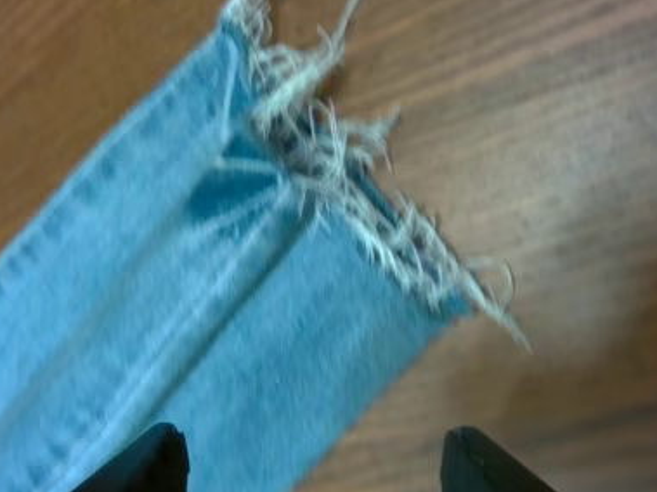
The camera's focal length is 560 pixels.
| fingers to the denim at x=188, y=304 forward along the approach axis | 9.5 centimetres. |
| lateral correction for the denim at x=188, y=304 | Left. |
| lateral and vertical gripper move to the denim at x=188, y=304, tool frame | Left by 4.3 centimetres, down by 2.6 centimetres. |
